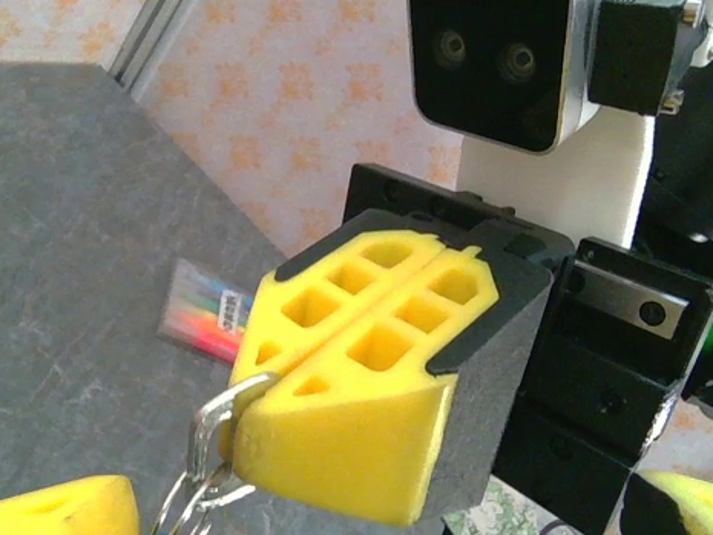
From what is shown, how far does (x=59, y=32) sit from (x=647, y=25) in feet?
2.504

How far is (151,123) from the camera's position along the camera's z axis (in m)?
0.794

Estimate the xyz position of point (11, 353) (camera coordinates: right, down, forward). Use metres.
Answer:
(-0.259, 0.065, 0.454)

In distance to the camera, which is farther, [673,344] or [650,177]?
[650,177]

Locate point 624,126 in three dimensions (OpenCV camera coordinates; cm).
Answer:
(6.4, -3.3, 14.1)

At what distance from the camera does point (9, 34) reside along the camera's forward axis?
0.667 meters

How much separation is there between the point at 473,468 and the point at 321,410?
4.7 cm

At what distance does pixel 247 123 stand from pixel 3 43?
0.948 ft

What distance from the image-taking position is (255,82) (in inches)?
31.47

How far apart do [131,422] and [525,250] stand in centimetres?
42.5

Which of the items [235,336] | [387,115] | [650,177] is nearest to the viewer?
[650,177]

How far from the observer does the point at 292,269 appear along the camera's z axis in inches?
5.29

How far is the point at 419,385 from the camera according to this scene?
0.104m

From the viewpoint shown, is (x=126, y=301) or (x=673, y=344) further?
(x=126, y=301)

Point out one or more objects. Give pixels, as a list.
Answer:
- silvery wire keyring (210, 426)

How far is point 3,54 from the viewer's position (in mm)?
682

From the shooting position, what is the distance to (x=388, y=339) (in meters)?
0.116

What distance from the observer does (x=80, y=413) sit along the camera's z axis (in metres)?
0.456
